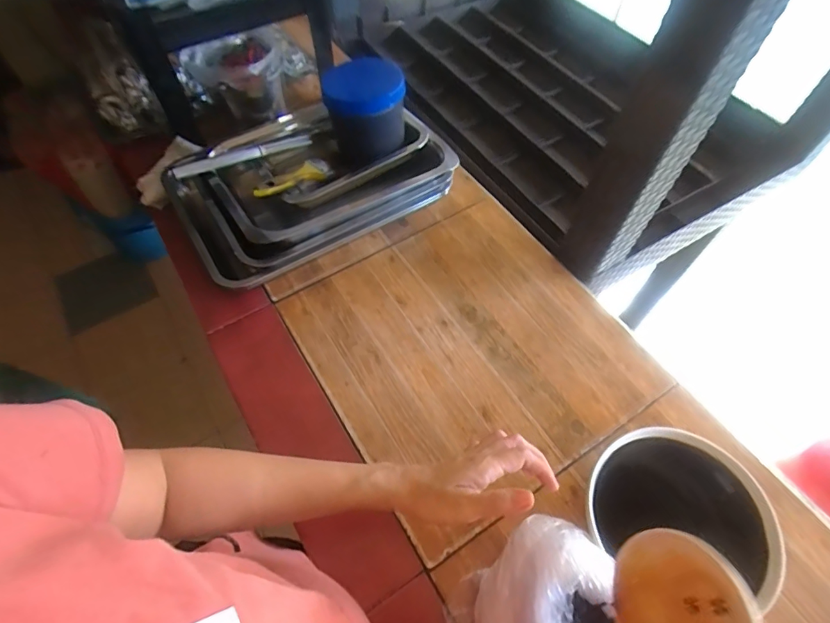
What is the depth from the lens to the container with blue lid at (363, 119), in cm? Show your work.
Edges: (363, 57), (363, 166)
True span across the line of sight ≈ 16.2 cm
Apparent span = 166 − 57 = 109 px
Focal length ≈ 450 px
Distance from the camera = focal length × true span ÷ apparent span = 450 × 16.2 ÷ 109 = 66.9 cm
